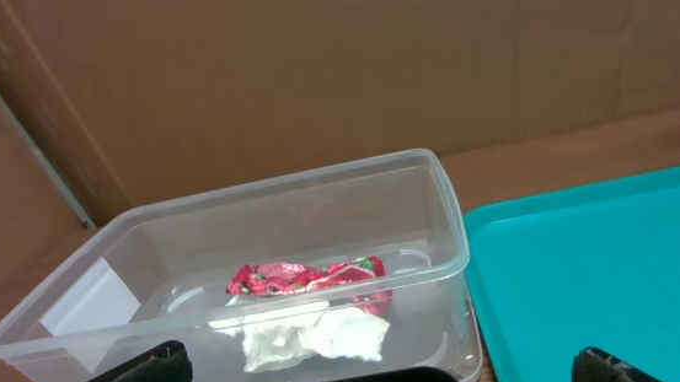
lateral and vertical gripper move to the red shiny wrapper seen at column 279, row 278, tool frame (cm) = left by 9.1; down by 12.8
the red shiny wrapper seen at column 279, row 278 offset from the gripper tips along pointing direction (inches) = 8.9
